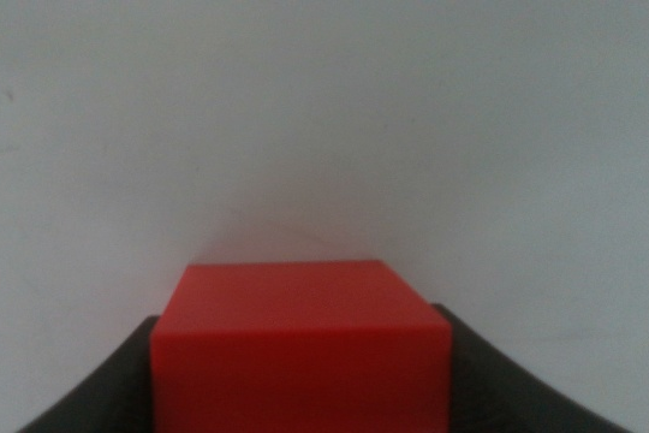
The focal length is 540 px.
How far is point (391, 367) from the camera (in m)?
0.097
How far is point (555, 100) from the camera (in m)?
0.138
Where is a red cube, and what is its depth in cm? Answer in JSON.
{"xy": [302, 347], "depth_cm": 9.4}
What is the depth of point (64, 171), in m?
0.133
